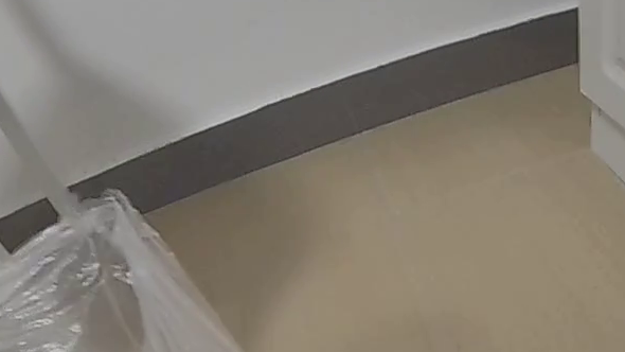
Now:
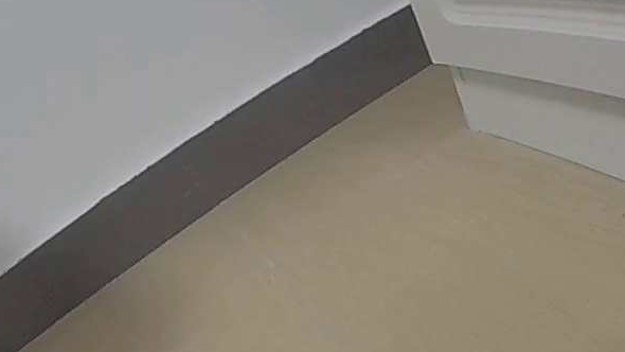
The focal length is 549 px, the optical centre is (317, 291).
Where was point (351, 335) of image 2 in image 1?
[446, 297]
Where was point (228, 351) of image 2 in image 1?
[348, 274]
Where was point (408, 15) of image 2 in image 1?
[572, 19]
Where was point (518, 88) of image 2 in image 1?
out of view
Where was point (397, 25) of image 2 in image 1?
[560, 24]
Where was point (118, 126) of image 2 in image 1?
[296, 47]
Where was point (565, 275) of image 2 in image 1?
[613, 312]
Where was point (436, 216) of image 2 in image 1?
[538, 222]
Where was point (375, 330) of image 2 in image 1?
[465, 300]
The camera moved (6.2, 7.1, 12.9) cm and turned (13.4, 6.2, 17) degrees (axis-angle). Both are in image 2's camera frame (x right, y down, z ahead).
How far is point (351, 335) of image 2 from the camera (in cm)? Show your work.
Match in image 1: (446, 297)
Lens distortion: small
Without the rotation = (446, 297) rotated by (-13.4, -6.2, -17) degrees = (403, 395)
Shift in y = 395 - 335 = 60 px
Pixels from centre = 395 - 291 = 104 px
Depth = (focal length * move down - pixels from centre * move ahead) / shift = (549 * 7.1 - 104 * 12.9) / 60 = (3897.9 - 1341.6) / 60 = 2556.3 / 60 = 42.6 cm
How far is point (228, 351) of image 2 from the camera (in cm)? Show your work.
Match in image 1: (348, 274)
Lens distortion: small
Without the rotation = (348, 274) rotated by (-13.4, -6.2, -17) degrees = (302, 402)
Shift in x = 302 - 228 = 74 px
Pixels from centre = 302 - 317 = -15 px
Depth = (focal length * move right - pixels from centre * move ahead) / shift = (549 * 6.2 - (-15) * 12.9) / 74 = (3403.8 - (-193.5)) / 74 = 3597.3 / 74 = 48.6 cm
